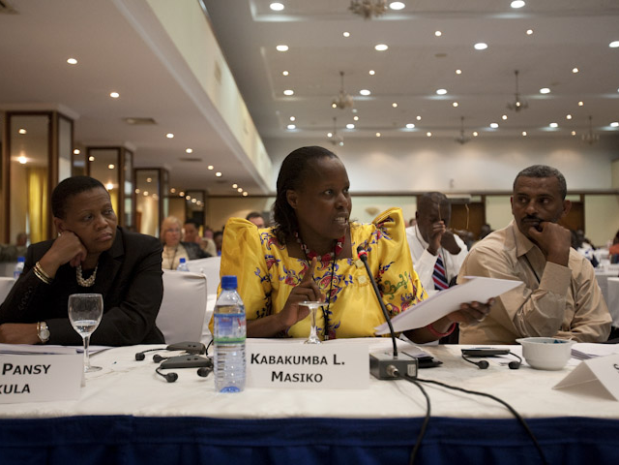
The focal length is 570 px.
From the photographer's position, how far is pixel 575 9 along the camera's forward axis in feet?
27.7

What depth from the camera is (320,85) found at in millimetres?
12142

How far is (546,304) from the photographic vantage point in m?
1.79

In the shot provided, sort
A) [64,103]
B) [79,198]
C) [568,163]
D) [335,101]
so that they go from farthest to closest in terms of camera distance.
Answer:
[568,163] → [335,101] → [64,103] → [79,198]

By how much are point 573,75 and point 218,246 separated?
306 inches

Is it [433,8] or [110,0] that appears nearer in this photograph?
[110,0]

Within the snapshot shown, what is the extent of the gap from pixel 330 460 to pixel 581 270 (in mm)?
1471

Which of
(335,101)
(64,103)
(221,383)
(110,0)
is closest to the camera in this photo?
(221,383)

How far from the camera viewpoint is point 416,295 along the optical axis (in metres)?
1.78

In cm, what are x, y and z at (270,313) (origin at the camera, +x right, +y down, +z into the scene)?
(-12, 25, 178)

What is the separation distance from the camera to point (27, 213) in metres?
7.60

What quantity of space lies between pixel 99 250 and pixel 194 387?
990 millimetres

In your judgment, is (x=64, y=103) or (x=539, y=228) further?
(x=64, y=103)

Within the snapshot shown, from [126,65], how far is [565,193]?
16.2ft

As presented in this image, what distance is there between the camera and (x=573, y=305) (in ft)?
6.47

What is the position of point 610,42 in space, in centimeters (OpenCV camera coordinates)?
(501, -316, 951)

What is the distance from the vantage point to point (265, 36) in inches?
374

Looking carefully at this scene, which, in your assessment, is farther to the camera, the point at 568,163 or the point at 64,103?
the point at 568,163

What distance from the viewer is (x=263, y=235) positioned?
5.97 feet

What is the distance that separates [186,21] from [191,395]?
5.42 m

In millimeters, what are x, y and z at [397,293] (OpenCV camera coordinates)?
(269, 186, 1758)

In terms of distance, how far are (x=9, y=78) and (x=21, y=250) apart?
1.85m

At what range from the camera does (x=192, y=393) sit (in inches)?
41.1
